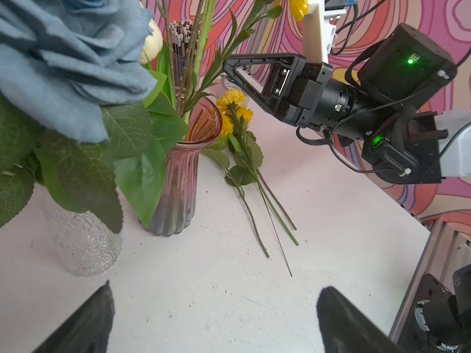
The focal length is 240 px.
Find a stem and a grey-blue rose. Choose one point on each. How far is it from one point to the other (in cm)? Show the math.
Stem: at (259, 170), depth ≈ 55.8 cm
Grey-blue rose: at (45, 19), depth ≈ 7.3 cm
Difference in the image plane ≈ 16.6 cm
Depth difference = 55.8 − 7.3 = 48.5 cm
Straight-line distance = √(difference in the image plane² + depth difference²) = √(16.6² + 48.5²) = 51.3 cm
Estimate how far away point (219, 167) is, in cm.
53.3
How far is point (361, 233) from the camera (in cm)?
52.0
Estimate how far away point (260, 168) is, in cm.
56.3
